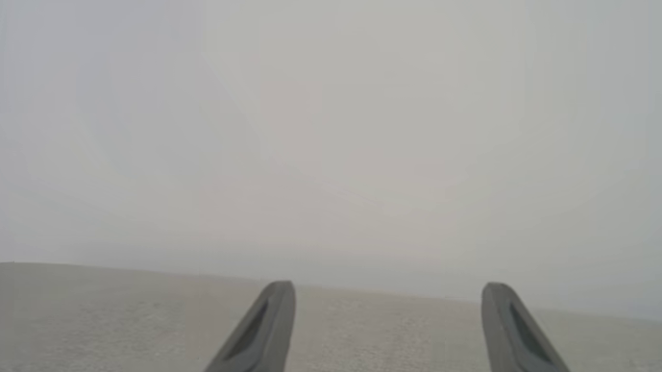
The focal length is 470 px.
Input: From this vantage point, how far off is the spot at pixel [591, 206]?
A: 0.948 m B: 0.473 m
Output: B
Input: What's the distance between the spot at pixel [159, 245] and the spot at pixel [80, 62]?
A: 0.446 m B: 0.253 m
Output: B
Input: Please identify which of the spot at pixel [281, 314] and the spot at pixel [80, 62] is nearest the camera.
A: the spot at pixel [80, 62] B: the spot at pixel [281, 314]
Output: B
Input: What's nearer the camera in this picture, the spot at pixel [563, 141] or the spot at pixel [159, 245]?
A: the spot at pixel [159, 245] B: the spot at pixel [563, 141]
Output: B
